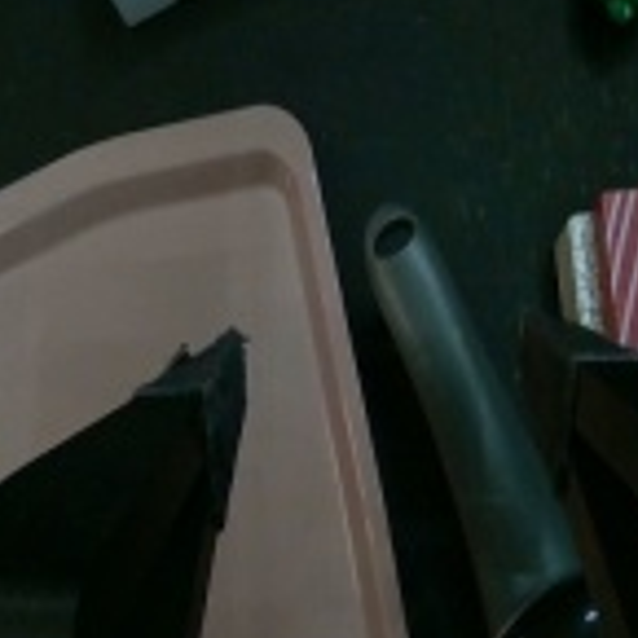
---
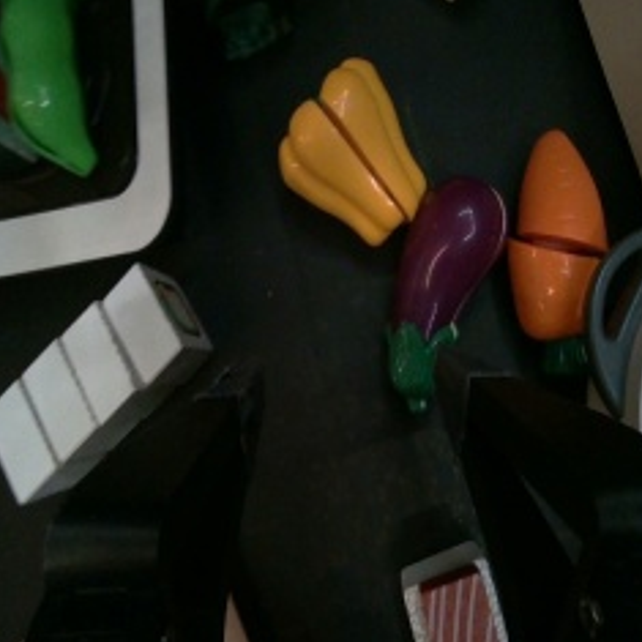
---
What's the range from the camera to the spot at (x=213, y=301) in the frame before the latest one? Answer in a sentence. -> From the lens, the spot at (x=213, y=301) in the frame before the latest one is about 24.2 centimetres away.
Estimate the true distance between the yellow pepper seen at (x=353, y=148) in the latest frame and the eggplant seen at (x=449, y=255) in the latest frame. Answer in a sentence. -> The estimated distance from the eggplant seen at (x=449, y=255) in the latest frame to the yellow pepper seen at (x=353, y=148) in the latest frame is 5.1 centimetres.
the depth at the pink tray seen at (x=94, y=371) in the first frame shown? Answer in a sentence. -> The image puts the pink tray seen at (x=94, y=371) in the first frame shown at a depth of 24.4 centimetres.
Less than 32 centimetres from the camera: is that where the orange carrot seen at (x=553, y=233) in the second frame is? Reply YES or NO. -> YES
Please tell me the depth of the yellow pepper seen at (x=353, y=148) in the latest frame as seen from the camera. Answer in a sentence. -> From where the picture was taken, the yellow pepper seen at (x=353, y=148) in the latest frame is about 17.5 centimetres away.
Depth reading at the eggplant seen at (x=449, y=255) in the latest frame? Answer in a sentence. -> The z-distance from the camera to the eggplant seen at (x=449, y=255) in the latest frame is 17.5 centimetres.
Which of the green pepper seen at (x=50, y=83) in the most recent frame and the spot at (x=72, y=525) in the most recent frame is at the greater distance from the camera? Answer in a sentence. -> Between the green pepper seen at (x=50, y=83) in the most recent frame and the spot at (x=72, y=525) in the most recent frame, the greater distance from the camera belongs to the green pepper seen at (x=50, y=83) in the most recent frame.
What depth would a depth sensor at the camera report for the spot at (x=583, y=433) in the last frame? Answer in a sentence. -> From where the picture was taken, the spot at (x=583, y=433) in the last frame is about 8.4 centimetres away.
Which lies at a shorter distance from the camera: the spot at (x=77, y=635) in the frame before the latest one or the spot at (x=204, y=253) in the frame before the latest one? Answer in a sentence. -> Checking the spot at (x=77, y=635) in the frame before the latest one against the spot at (x=204, y=253) in the frame before the latest one, the one with less depth is the spot at (x=77, y=635) in the frame before the latest one.
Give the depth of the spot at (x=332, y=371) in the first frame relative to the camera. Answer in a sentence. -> The image puts the spot at (x=332, y=371) in the first frame at a depth of 22.6 centimetres.
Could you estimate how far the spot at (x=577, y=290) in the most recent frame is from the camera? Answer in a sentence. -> Along the camera's viewing axis, the spot at (x=577, y=290) in the most recent frame is 16.8 centimetres out.
